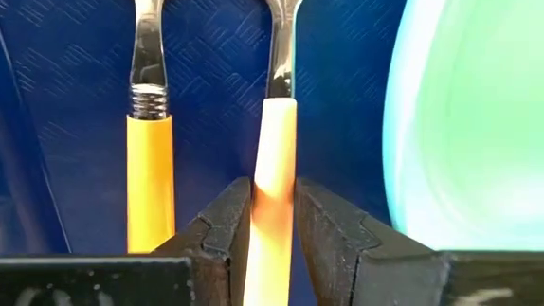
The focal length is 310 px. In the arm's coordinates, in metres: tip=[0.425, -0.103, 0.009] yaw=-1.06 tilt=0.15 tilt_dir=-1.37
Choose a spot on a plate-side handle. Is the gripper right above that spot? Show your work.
Plate-side handle: at (274, 145)
Where the gripper would land: (275, 188)
Gap right in the picture ≈ 0.000 m
Gap up in the picture ≈ 0.016 m
Picture right, in the arm's axes = (cos(yaw), sin(yaw)) = (cos(-1.06), sin(-1.06)) = (0.489, -0.872)
Picture up, in the arm's axes = (-sin(yaw), cos(yaw)) = (0.872, 0.489)
Move = gap right × picture right + gap up × picture up = 0.000 × (0.489, -0.872) + 0.016 × (0.872, 0.489) = (0.014, 0.008) m
Goal = tip + move = (0.425, -0.103) + (0.014, 0.008) = (0.439, -0.095) m
Distance to move = √(0.014² + 0.008²) = 0.016 m
Lined up (within 0.02 m)? 0.016 < 0.02, so yes
